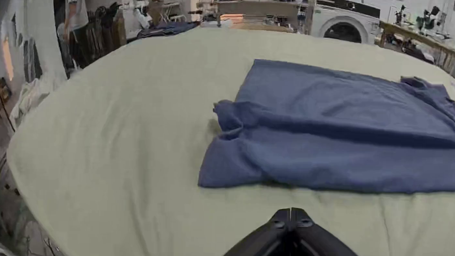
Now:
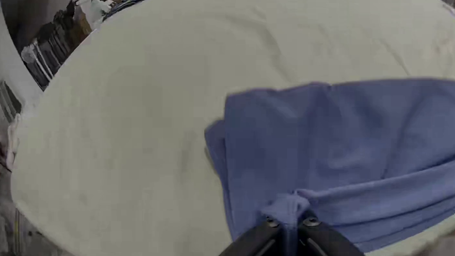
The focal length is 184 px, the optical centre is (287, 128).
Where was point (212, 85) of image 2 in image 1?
[189, 153]
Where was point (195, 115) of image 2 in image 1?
[168, 175]
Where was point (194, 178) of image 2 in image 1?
[151, 225]
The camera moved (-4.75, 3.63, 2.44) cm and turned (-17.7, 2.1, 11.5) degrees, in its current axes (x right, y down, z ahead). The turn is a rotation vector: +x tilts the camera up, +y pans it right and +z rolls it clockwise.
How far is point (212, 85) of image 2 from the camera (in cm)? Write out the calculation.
In image 1: (189, 153)
Lens distortion: too large to triangulate
Depth ≈ 18.1 cm
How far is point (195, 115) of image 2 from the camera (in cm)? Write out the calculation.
In image 1: (168, 175)
Lens distortion: too large to triangulate
Depth ≈ 16.0 cm
